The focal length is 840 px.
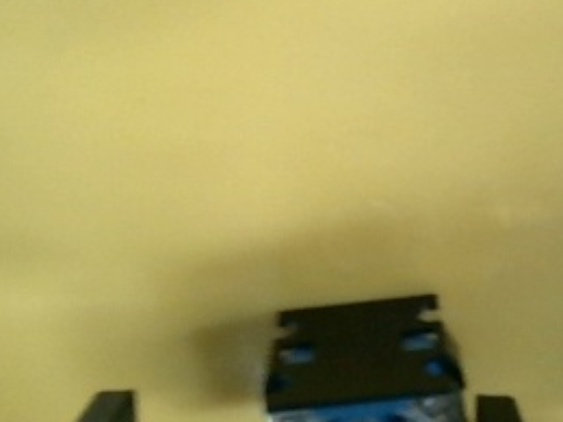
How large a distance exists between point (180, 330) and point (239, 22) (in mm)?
68

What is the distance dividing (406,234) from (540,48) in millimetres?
45

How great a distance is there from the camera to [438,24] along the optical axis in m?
0.143

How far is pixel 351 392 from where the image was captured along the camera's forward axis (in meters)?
0.151

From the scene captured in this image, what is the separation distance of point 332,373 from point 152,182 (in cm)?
4.9

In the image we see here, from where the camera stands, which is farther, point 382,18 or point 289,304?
point 289,304

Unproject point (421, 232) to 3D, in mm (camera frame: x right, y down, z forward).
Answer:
(28, 4, 164)

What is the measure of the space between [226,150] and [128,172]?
0.063 feet

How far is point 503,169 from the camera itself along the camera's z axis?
0.512 ft

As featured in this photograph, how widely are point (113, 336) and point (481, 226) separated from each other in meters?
0.080

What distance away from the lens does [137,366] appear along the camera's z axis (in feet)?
0.609

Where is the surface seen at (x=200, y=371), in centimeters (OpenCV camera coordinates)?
(-1.7, 3.4, 18.5)

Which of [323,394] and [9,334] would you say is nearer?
[323,394]

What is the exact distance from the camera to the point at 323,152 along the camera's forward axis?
15.7 cm

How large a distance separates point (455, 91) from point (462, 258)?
3.6cm

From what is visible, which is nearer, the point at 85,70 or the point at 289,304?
the point at 85,70

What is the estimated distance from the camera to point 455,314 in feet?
0.569

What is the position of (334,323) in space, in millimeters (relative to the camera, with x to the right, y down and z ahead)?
(11, 22, 169)

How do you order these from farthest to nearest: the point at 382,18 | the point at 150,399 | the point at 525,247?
the point at 150,399 → the point at 525,247 → the point at 382,18

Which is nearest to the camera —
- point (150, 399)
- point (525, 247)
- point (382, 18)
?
point (382, 18)

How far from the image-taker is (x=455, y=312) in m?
0.173

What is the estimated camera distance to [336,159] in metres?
0.158

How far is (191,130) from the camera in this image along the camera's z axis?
15.7cm
